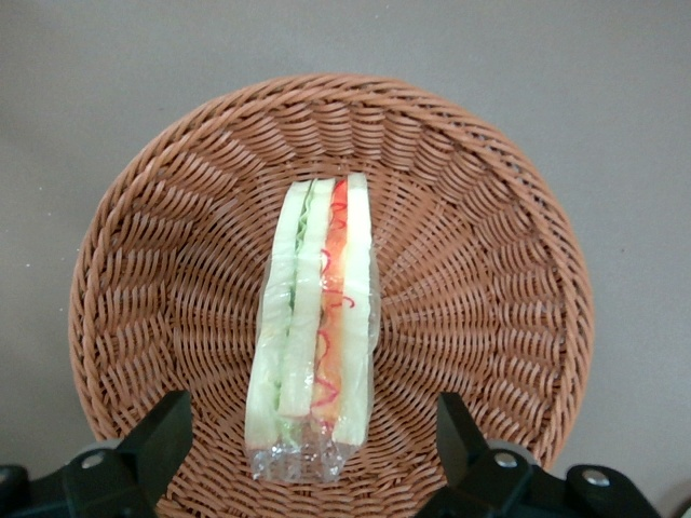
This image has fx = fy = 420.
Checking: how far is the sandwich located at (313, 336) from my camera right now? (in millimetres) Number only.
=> 176
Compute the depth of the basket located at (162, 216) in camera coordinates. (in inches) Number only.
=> 9.7
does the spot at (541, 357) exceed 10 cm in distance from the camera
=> Yes
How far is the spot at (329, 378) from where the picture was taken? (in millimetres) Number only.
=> 169
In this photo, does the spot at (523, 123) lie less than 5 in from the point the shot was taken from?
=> No
